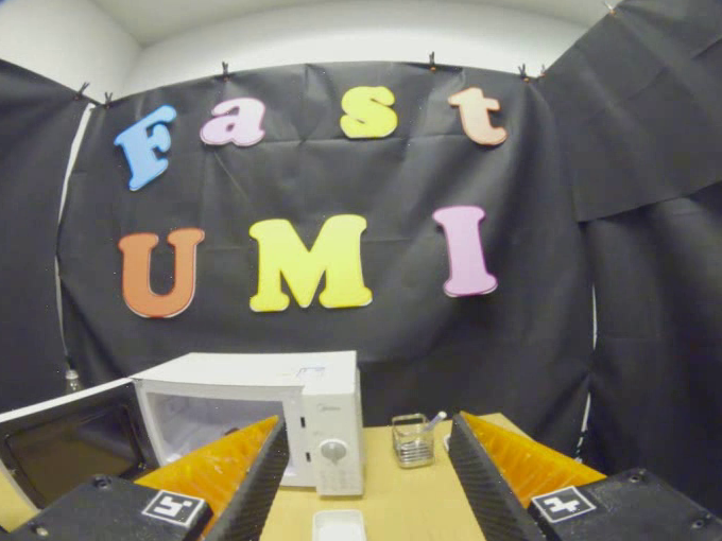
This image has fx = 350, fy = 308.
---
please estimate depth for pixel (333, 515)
The estimated depth of pixel (333, 515) from the camera is 39.3 cm.

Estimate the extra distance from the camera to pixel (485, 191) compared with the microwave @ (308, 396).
Compared with the microwave @ (308, 396), pixel (485, 191) is farther from the lens by 50.4 cm.

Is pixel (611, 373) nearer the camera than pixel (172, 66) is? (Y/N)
Y.

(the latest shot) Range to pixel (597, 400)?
The camera sees pixel (597, 400) at a depth of 80.0 cm.

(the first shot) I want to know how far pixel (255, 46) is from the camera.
The camera depth at pixel (255, 46) is 113.7 cm.

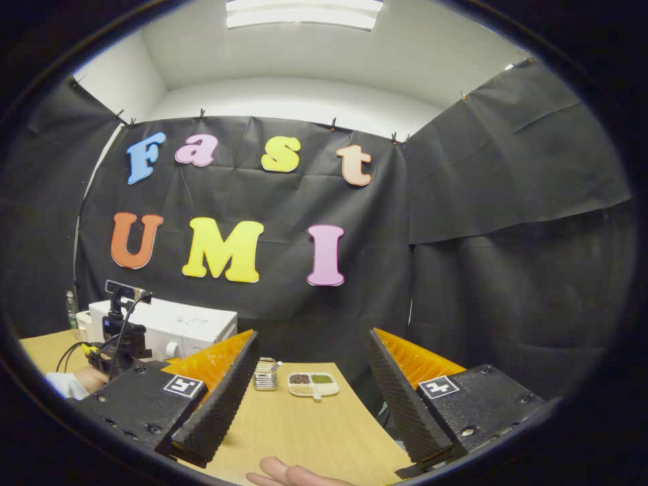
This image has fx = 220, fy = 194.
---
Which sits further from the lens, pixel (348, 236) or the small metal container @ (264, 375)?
Ranking the small metal container @ (264, 375) and pixel (348, 236) by depth, the farther comes out as pixel (348, 236).

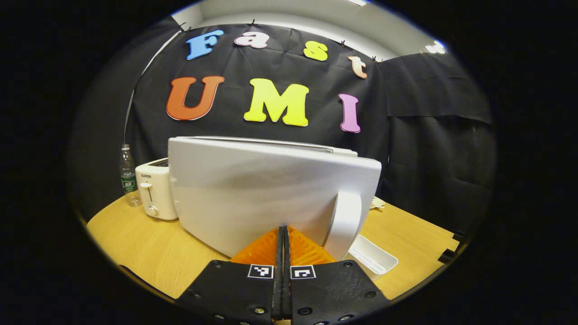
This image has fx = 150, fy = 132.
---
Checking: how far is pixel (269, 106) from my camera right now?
In camera coordinates, pixel (269, 106) has a depth of 67.6 cm.

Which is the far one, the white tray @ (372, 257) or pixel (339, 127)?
Between the white tray @ (372, 257) and pixel (339, 127), the one lying at greater depth is pixel (339, 127).

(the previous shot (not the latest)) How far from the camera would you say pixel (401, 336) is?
The camera is separated from pixel (401, 336) by 89.7 cm.

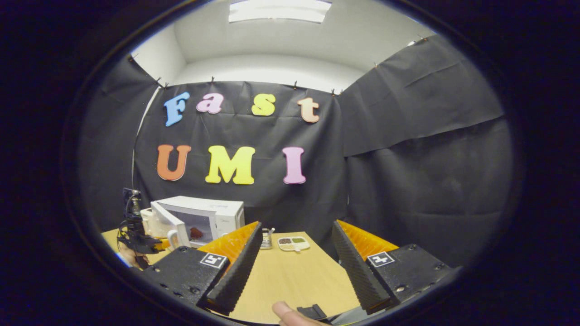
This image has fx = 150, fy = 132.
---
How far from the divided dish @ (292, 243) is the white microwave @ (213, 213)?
The vector from the white microwave @ (213, 213) to the divided dish @ (292, 243) has a length of 43.9 cm.

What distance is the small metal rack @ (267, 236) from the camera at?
The camera depth at the small metal rack @ (267, 236) is 63.3 cm.

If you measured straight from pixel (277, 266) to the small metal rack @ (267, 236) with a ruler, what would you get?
The distance from pixel (277, 266) to the small metal rack @ (267, 236) is 21.5 cm.

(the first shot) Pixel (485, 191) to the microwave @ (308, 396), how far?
A straight line from pixel (485, 191) to the microwave @ (308, 396) would be 83.9 cm long.

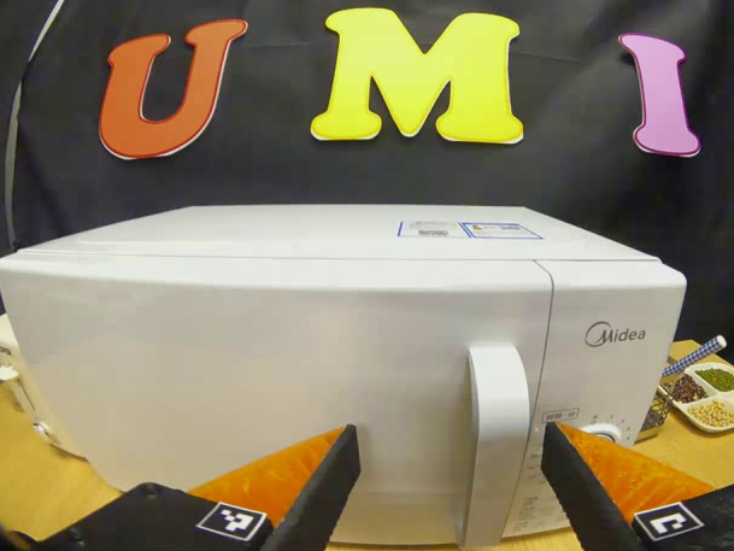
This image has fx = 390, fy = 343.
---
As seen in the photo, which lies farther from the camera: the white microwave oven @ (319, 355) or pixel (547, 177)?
Between pixel (547, 177) and the white microwave oven @ (319, 355), the one that lies farther from the camera is pixel (547, 177).

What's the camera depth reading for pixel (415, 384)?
Looking through the camera, pixel (415, 384) is about 14.7 cm away.

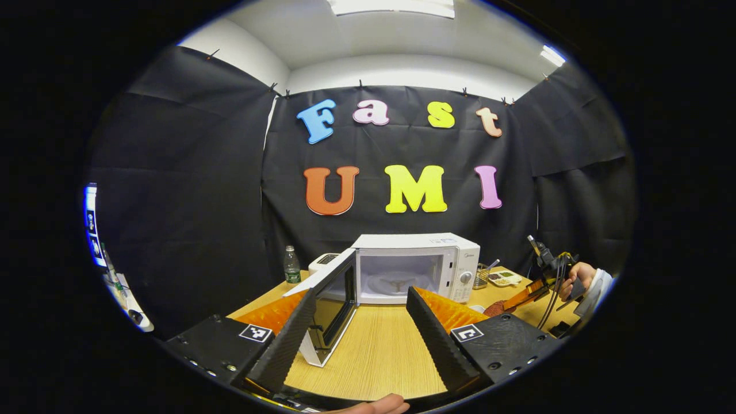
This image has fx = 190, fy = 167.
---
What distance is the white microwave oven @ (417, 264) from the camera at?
The range from the camera to the white microwave oven @ (417, 264) is 58.5 cm.

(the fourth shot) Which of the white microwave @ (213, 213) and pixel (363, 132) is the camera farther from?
Between the white microwave @ (213, 213) and pixel (363, 132), the one lying at greater depth is pixel (363, 132).

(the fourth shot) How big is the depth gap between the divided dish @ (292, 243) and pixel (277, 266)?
The additional distance from the camera to the divided dish @ (292, 243), beyond pixel (277, 266), is 22.6 cm.

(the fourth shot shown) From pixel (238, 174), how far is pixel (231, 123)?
Measured point to point, pixel (238, 174) and pixel (231, 123) are 44.4 cm apart.

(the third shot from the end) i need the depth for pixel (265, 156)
The depth of pixel (265, 156) is 101.9 cm.

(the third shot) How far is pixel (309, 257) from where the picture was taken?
The camera's distance to pixel (309, 257) comes out to 8.6 cm.

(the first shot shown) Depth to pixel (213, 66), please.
Seen from the camera, pixel (213, 66) lies at a depth of 107.7 cm.

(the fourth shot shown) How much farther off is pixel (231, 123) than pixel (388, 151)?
The offset in depth of pixel (231, 123) relative to pixel (388, 151) is 30.0 cm.

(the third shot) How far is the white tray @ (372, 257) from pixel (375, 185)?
In the real scene, the white tray @ (372, 257) and pixel (375, 185) are separated by 23.7 cm, point to point.

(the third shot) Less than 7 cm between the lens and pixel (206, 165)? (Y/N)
N.

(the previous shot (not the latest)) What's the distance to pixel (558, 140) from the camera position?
The z-distance from the camera to pixel (558, 140) is 51.9 cm.

